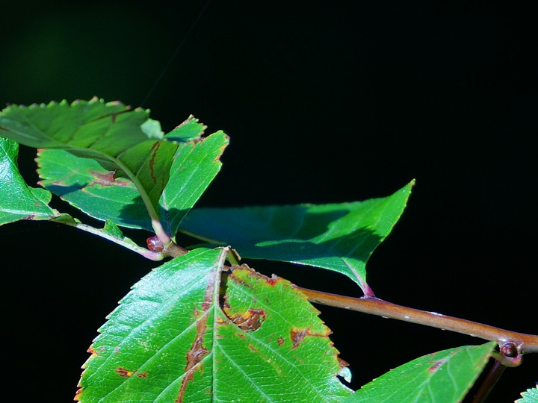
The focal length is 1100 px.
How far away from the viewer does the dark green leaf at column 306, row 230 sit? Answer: Somewhere near 21.9cm.
